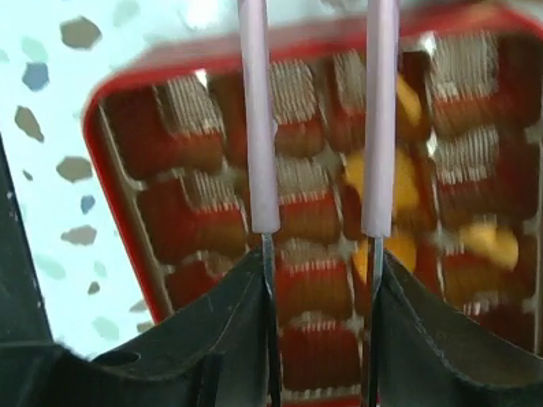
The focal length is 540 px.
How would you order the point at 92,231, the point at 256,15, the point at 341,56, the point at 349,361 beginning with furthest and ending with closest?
the point at 92,231
the point at 349,361
the point at 341,56
the point at 256,15

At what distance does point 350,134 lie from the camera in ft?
0.79

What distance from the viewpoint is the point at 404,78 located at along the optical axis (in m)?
0.21

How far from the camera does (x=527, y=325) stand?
0.813 ft

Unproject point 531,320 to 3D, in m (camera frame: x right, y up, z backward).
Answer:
(0.124, -0.056, -0.245)

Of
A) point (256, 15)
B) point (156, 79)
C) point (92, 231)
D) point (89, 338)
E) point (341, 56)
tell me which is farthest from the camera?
point (89, 338)

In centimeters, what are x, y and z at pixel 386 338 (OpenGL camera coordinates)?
(2.4, -2.7, -10.9)

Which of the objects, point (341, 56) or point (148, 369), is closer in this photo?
point (148, 369)

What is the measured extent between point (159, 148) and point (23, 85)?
0.08 meters

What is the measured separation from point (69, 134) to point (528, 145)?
0.22m

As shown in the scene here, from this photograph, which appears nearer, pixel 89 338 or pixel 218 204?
pixel 218 204

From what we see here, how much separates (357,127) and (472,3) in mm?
71

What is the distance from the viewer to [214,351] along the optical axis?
0.08 m

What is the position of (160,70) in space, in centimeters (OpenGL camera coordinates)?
(-4.0, 4.9, -20.2)

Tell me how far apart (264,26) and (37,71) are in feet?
0.61

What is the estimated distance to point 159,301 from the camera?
256 millimetres

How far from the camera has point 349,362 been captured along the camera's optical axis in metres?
0.28

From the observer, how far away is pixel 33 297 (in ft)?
1.08

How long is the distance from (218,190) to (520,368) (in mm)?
223

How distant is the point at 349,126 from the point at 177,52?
0.08 metres

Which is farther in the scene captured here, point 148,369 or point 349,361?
point 349,361

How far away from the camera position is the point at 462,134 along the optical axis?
0.702 feet

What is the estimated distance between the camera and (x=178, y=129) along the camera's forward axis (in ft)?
0.87
